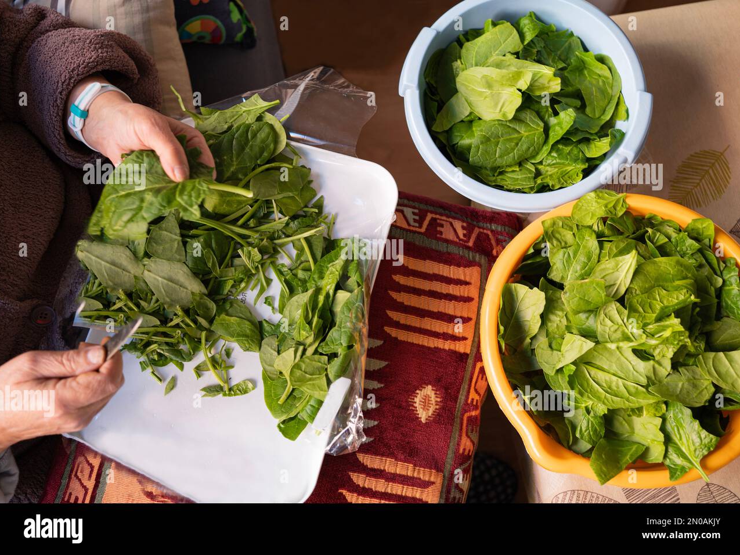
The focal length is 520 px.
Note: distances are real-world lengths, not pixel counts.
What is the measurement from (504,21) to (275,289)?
0.48 m

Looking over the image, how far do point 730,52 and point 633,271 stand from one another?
1.43ft

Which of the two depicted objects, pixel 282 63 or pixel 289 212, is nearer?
pixel 289 212

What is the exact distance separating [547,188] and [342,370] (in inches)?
14.4

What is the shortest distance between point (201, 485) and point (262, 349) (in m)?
0.20

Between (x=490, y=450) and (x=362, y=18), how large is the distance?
1087mm

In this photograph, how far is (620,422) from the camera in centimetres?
60

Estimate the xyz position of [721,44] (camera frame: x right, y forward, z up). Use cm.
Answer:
(51, 75, 33)

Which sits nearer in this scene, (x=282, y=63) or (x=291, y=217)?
(x=291, y=217)

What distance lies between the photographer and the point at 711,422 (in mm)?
595

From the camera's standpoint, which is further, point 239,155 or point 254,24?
point 254,24

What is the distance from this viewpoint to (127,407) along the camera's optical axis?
0.70m

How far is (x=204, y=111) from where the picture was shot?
74 centimetres

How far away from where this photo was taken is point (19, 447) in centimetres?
78

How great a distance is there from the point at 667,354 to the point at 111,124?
710 mm

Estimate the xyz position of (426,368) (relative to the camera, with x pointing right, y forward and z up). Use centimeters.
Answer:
(9, 80, -14)

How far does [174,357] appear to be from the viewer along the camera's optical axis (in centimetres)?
69

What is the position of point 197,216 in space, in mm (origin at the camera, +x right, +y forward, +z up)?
(-190, 575, 67)

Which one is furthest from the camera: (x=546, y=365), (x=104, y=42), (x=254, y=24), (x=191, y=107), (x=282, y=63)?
(x=282, y=63)

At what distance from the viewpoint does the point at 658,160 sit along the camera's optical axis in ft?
2.51

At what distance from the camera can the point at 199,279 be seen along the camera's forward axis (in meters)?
0.68

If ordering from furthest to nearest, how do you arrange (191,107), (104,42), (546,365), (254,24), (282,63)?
(282,63) → (254,24) → (191,107) → (104,42) → (546,365)
